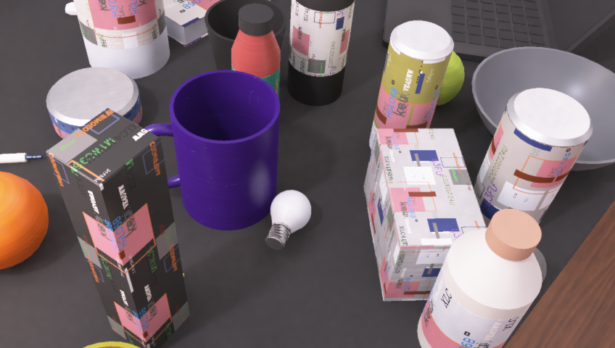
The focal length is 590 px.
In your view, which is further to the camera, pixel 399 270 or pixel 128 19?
pixel 128 19

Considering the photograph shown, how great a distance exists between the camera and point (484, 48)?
0.70 m

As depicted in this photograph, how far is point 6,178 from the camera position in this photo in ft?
1.48

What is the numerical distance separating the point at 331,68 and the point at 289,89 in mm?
60

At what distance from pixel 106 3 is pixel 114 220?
32.9 centimetres

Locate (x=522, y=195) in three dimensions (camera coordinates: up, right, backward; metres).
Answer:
(-0.017, 0.175, -0.485)

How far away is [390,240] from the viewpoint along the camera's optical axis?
1.481ft

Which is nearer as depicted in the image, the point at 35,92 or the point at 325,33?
the point at 325,33

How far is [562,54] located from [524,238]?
0.36 meters

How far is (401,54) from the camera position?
0.49 m

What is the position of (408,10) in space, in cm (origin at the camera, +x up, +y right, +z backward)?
(20.4, 12.6, -74.2)

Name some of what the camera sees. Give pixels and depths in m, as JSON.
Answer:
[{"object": "plug", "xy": [17, 158], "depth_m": 0.544}, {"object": "can", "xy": [91, 98], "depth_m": 0.563}, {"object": "box", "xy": [417, 206], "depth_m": 0.445}]

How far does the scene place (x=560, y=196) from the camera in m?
0.57

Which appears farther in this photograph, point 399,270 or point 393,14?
point 393,14

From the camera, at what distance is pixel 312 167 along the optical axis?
0.57 meters

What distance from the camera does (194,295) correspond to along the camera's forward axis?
47.0 centimetres

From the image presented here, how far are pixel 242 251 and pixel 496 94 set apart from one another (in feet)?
1.07

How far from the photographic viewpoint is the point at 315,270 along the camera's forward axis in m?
0.49
